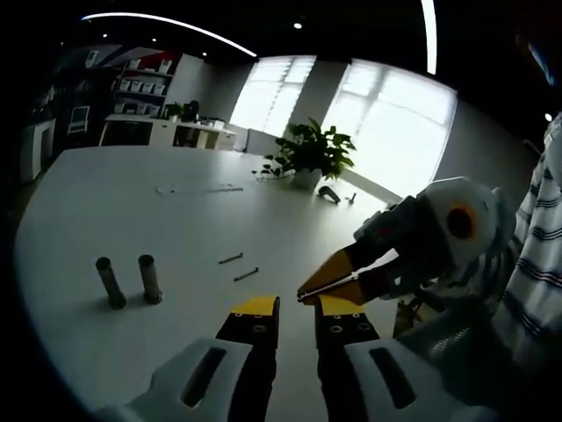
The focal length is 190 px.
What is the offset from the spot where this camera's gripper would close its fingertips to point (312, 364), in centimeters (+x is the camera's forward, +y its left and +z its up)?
(5.9, -1.8, -12.4)

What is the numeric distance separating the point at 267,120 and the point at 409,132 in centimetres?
254.6

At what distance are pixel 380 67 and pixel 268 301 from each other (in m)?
3.284

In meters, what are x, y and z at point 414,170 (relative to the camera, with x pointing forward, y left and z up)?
(2.039, -1.581, 0.583)

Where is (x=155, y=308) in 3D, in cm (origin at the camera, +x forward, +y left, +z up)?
(15.8, 16.7, -11.2)

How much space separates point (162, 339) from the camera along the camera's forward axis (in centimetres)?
12.9

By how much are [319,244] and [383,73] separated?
298.4 cm

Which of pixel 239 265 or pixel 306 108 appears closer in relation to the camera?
pixel 239 265

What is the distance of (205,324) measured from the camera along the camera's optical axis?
0.175 meters

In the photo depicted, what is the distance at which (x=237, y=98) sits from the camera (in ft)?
11.909

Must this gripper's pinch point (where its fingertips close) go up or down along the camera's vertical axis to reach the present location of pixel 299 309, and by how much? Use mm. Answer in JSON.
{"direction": "down", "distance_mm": 84}

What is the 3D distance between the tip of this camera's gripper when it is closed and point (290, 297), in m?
0.174

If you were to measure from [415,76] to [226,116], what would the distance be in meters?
4.076

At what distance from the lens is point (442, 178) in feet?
5.968

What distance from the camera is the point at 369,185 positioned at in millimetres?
2388

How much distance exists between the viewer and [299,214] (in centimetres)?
60.8

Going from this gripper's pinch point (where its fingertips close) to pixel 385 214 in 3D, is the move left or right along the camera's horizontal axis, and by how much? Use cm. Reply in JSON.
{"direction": "right", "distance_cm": 7.2}

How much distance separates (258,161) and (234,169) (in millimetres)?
411

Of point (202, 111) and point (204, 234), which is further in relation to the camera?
point (202, 111)

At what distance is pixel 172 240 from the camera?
274 millimetres

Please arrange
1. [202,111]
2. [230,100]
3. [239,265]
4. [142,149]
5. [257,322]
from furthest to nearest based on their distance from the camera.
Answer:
[202,111] > [230,100] > [142,149] > [239,265] > [257,322]

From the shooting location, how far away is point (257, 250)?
0.355 m

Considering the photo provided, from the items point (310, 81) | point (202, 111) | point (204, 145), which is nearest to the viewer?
point (310, 81)

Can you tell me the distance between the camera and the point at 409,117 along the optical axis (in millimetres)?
1944

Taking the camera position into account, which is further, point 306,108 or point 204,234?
point 306,108

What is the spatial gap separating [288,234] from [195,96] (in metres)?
5.535

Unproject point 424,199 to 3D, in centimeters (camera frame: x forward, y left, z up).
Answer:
(12.6, -10.7, 1.3)
